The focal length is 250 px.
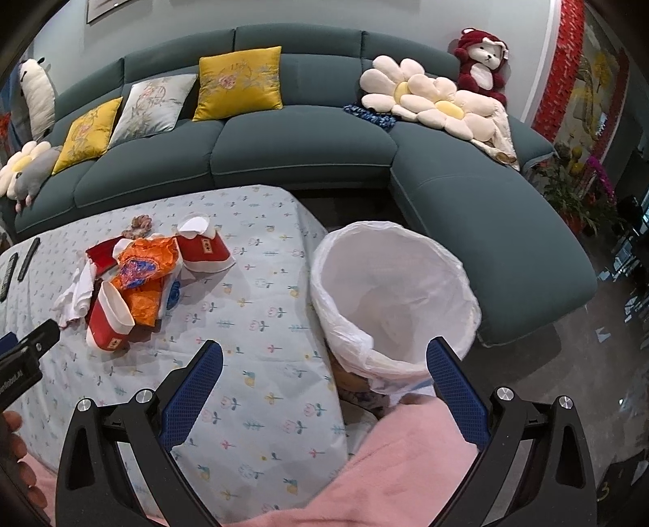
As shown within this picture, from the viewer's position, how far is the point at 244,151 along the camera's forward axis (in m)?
0.769

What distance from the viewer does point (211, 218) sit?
43.4 centimetres

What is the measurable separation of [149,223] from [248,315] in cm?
29.4

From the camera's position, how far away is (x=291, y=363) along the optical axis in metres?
0.283

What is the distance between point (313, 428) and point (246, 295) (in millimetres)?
197

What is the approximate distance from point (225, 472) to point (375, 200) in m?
1.260

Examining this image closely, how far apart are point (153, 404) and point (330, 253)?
1.045 feet

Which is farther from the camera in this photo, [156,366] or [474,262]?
[474,262]

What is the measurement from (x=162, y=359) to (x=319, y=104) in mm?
1287

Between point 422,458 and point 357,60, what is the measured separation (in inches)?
63.65

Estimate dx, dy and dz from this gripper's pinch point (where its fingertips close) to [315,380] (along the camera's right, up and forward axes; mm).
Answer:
(-14, -89, 143)

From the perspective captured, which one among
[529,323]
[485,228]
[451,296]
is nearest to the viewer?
[451,296]

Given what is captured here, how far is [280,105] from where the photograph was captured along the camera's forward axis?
3.113 feet

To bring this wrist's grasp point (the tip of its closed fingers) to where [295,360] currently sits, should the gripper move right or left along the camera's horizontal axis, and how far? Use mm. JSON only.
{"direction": "left", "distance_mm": 38}

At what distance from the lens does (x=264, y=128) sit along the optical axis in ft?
2.716

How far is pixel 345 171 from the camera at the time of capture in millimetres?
883

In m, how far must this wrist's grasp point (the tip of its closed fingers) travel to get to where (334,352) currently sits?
0.181

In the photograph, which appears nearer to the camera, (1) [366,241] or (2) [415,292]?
(1) [366,241]

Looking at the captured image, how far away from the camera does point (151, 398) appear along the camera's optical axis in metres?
0.062

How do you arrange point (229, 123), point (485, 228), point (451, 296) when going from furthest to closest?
point (229, 123)
point (485, 228)
point (451, 296)

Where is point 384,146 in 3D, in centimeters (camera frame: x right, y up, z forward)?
(22.1, 48.0, 85.6)

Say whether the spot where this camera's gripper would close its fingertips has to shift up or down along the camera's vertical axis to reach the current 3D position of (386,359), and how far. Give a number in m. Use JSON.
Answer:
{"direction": "down", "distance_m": 0.061}

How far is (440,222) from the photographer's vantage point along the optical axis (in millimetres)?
630

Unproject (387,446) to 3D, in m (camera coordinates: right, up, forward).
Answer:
(0.062, -0.176, 0.205)

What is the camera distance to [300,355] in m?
0.291

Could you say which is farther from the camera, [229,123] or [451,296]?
[229,123]

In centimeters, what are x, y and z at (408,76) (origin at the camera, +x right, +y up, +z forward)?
(45.6, 108.7, 102.2)
